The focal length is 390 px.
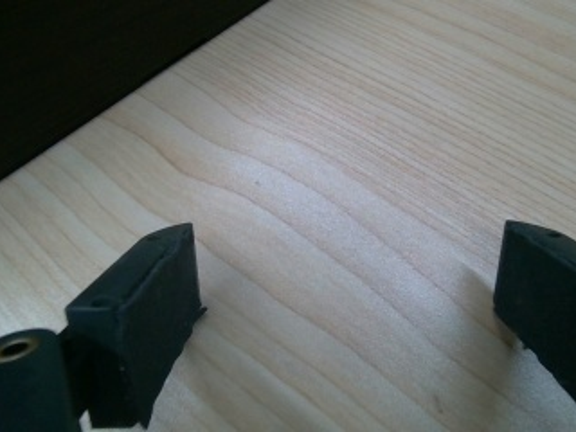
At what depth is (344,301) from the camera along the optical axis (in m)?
0.101

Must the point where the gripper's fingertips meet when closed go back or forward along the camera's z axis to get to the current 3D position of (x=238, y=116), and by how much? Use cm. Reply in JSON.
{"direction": "forward", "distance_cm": 2.3}

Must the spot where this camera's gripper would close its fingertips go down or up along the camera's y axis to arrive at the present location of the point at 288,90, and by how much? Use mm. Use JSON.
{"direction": "up", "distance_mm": 51}

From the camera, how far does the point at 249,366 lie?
94 mm

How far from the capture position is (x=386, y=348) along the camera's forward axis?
0.094 meters

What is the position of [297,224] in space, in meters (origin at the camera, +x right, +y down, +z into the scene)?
(0.003, 0.002, 0.113)

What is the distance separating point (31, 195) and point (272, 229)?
0.247 ft

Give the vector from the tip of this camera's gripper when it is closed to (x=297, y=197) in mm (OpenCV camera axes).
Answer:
(-13, -12, 6)

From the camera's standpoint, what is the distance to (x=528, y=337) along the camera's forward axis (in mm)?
75

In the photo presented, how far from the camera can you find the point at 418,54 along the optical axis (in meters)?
0.146

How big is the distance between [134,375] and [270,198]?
6.5 cm

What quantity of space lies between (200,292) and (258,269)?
0.016 metres

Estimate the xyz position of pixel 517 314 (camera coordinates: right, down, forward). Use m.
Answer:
(0.048, 0.020, 0.078)

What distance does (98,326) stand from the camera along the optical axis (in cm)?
5.9

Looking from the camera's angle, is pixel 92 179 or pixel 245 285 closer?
pixel 245 285

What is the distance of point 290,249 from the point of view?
0.109 meters

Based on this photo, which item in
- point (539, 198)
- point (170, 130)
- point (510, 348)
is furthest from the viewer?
point (170, 130)

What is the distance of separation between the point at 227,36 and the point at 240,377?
0.126m

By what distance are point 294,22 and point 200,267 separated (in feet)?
0.356

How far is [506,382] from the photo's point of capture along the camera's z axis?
89 mm

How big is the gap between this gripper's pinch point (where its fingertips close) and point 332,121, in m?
0.043

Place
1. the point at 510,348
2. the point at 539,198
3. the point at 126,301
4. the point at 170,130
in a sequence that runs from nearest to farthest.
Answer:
the point at 126,301 → the point at 510,348 → the point at 539,198 → the point at 170,130

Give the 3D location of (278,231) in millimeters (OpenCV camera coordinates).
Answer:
(-3, 4, 112)

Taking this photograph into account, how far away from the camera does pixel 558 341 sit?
0.220ft

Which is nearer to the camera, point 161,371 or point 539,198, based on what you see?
point 161,371

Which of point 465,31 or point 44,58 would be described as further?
point 465,31

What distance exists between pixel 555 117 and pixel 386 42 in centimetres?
6.7
